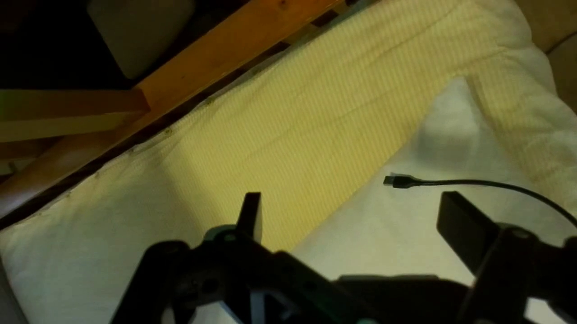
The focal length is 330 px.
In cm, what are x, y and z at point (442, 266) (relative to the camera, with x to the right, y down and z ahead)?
(16.6, 11.2, 36.3)

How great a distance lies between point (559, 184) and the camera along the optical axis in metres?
0.457

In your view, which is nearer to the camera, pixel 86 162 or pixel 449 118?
pixel 449 118

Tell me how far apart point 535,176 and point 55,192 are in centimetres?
102.8

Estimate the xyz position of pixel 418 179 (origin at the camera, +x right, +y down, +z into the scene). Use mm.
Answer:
(143, 17, 370)

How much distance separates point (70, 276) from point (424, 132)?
0.985 m

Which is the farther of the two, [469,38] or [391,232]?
[469,38]

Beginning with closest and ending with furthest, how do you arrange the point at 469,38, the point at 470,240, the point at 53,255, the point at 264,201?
the point at 470,240, the point at 469,38, the point at 264,201, the point at 53,255

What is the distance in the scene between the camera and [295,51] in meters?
0.540

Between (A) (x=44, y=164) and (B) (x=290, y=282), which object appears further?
(A) (x=44, y=164)

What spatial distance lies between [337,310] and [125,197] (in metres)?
0.793

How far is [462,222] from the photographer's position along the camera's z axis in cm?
14.0

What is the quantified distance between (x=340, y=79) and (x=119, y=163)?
1.746 feet

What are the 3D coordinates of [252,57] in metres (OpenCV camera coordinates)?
(-0.055, -0.152, 0.469)

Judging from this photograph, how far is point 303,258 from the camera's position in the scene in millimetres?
474

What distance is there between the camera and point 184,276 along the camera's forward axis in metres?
0.100

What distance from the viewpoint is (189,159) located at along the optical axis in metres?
0.671

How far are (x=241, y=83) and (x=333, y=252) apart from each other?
1.096 feet

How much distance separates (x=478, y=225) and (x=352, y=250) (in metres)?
0.304

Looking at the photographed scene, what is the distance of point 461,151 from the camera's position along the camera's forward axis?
354 mm

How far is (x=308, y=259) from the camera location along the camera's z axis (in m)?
0.463

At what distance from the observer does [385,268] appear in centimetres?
39.3

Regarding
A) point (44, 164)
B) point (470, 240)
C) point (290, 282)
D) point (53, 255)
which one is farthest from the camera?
point (53, 255)
